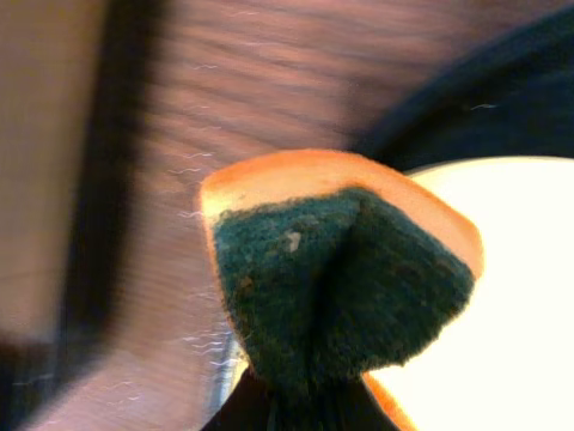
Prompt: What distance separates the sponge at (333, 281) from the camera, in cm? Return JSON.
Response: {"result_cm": 7.5}

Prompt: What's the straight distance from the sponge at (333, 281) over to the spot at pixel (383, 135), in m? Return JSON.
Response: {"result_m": 0.091}

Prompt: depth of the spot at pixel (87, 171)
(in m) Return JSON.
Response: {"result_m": 0.180}

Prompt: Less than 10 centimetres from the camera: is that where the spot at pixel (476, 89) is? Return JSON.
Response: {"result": false}

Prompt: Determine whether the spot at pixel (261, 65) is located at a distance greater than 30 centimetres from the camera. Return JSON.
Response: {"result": false}

